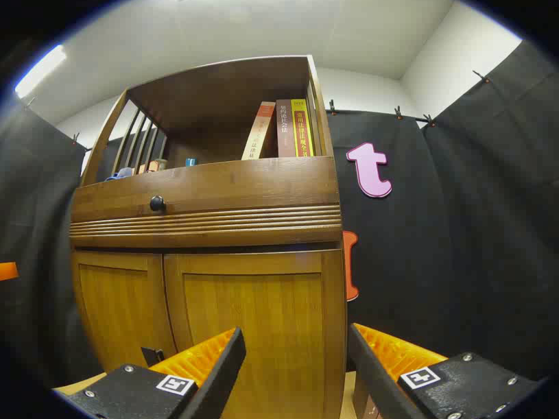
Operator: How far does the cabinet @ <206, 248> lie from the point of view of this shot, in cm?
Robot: 31.4 centimetres
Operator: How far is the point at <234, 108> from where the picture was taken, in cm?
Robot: 69.0 centimetres
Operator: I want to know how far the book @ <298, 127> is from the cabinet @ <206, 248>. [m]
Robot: 0.408 metres
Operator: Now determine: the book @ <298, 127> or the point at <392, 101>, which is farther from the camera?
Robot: the point at <392, 101>
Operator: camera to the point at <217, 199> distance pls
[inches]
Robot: 12.8 inches
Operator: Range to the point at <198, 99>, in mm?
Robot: 627 millimetres
